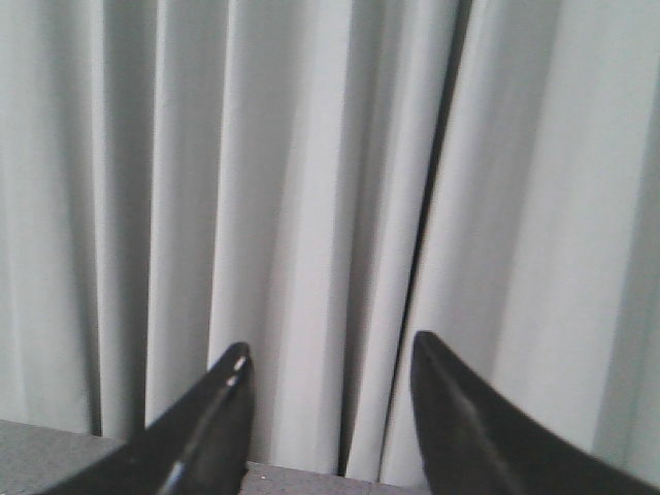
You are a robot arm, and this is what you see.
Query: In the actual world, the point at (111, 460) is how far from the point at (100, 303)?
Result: approx 67.2 cm
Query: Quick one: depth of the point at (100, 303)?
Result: About 68.0 cm.
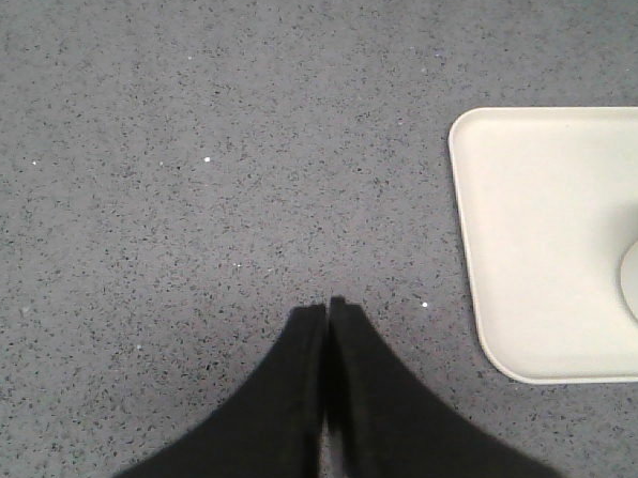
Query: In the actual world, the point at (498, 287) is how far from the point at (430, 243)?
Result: approx 5.7 cm
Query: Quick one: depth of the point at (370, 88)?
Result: About 45.5 cm.
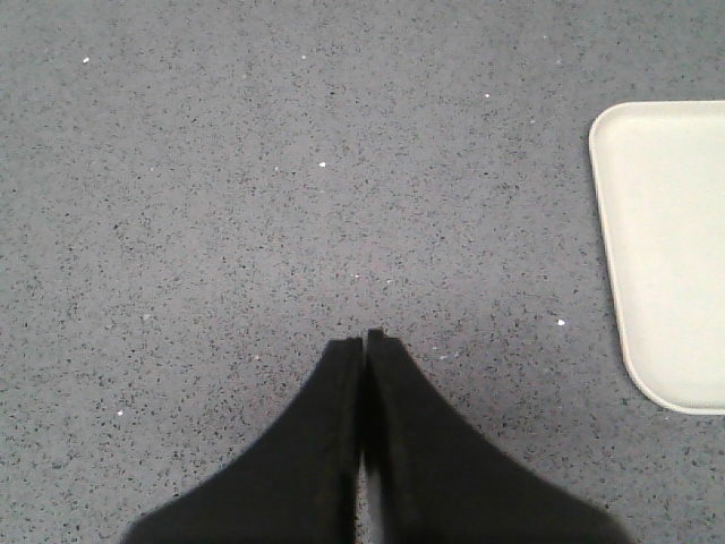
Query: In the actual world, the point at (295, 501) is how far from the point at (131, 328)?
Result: approx 35.2 cm
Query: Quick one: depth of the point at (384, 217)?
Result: About 40.4 cm.
